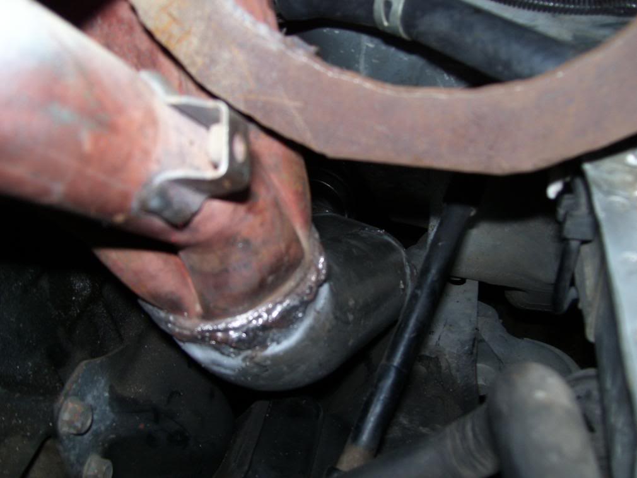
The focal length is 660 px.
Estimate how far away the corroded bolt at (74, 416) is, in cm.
40.0
